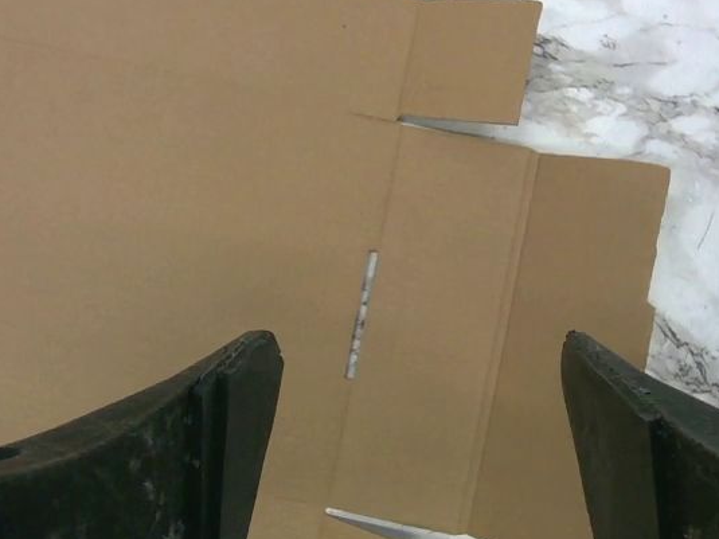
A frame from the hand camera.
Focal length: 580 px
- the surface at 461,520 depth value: 27 centimeters
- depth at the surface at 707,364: 26 centimeters
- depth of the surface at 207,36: 28 centimeters
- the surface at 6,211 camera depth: 29 centimeters
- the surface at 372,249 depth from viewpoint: 27 centimeters
